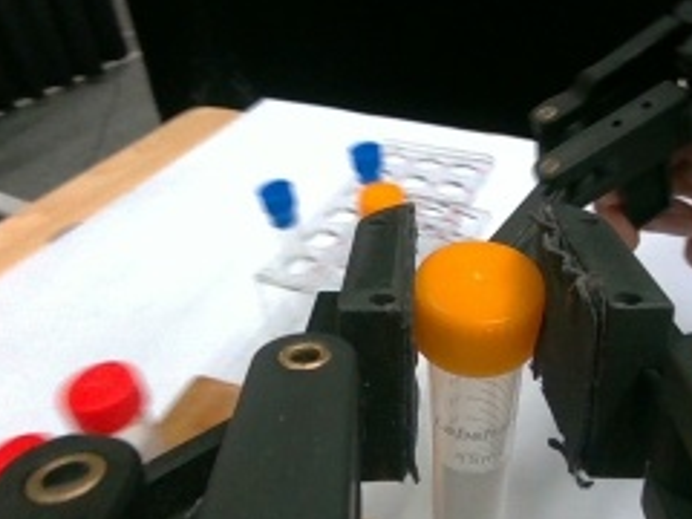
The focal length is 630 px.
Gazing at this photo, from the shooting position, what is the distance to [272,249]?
1.509 feet

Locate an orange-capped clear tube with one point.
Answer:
(477, 309)

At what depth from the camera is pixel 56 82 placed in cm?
245.2

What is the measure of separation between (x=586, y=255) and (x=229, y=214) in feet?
1.458

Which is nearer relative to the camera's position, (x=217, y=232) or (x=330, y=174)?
(x=217, y=232)

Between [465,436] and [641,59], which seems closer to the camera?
[465,436]

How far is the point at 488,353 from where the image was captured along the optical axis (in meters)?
0.081

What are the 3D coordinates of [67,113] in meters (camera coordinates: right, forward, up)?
(-0.967, 2.299, 0.514)

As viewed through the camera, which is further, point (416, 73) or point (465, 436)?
point (416, 73)

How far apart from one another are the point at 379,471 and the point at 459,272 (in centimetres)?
2.8

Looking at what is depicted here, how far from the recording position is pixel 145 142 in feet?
2.195

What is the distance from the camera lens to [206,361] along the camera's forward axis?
0.378m

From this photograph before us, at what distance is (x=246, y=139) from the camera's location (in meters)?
0.606

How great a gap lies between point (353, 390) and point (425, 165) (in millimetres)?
346

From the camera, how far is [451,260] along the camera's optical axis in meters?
0.088

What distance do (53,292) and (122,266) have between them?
0.150 ft

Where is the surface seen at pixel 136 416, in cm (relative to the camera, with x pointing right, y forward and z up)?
(-5.9, 19.0, -4.5)

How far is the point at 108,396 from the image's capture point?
185 mm
